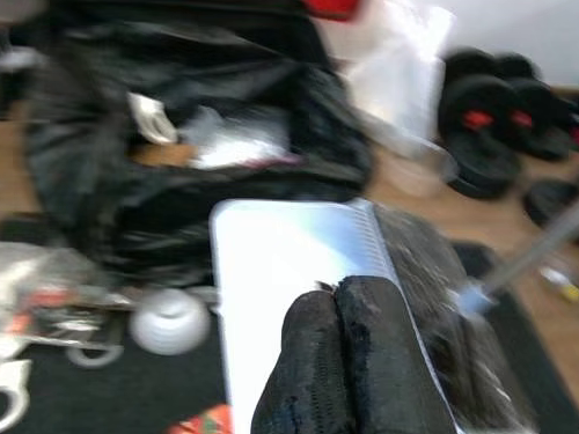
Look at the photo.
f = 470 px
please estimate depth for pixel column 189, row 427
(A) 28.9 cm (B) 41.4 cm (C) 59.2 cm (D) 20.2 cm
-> (C)
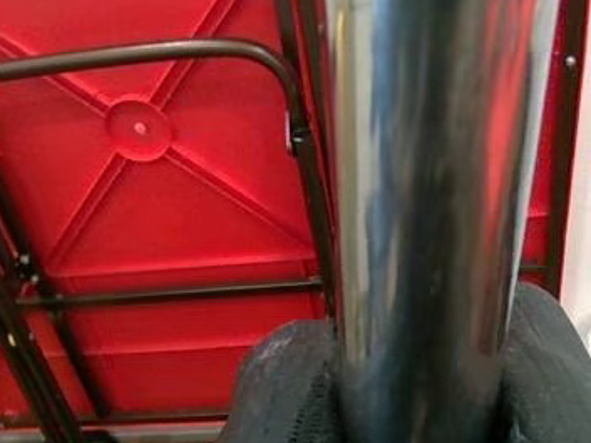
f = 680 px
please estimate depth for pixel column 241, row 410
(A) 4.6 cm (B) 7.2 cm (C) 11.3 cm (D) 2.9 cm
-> (B)
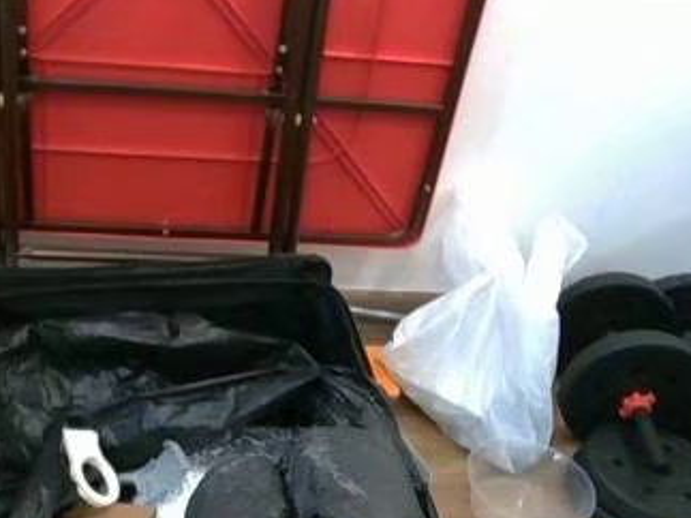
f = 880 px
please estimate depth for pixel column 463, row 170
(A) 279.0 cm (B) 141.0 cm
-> (B)
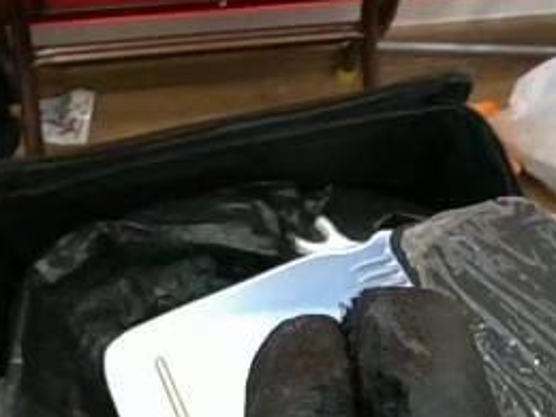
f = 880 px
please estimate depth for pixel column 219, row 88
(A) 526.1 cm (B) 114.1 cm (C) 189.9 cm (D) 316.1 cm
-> (B)
